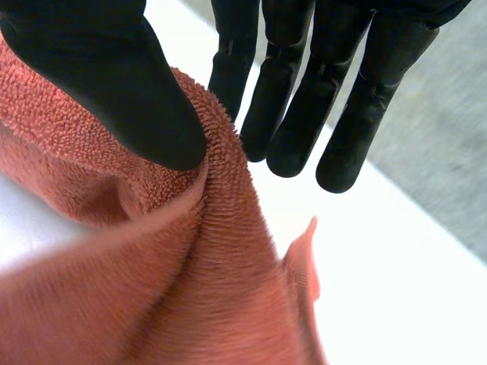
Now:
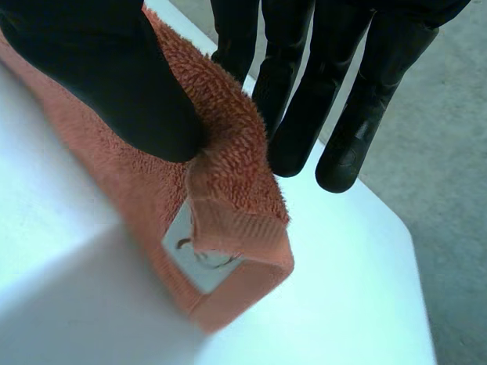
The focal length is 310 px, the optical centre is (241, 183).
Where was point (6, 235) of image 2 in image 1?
out of view
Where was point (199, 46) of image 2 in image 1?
hidden
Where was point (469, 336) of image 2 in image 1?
out of view
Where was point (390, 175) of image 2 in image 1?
[484, 228]
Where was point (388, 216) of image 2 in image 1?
[484, 278]
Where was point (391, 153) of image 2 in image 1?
[485, 205]
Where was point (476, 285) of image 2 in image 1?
out of view
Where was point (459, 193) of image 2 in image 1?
out of view
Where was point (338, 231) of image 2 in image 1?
[428, 316]
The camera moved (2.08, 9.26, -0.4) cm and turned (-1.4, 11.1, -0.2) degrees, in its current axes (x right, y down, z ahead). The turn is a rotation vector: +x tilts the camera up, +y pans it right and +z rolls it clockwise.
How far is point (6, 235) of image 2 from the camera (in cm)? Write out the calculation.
Same point in image 1: out of view, so can't triangulate
Depth ≈ 17.3 cm
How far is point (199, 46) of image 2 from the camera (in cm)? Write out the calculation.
Same point in image 1: hidden, so can't triangulate
Depth ≈ 64.0 cm
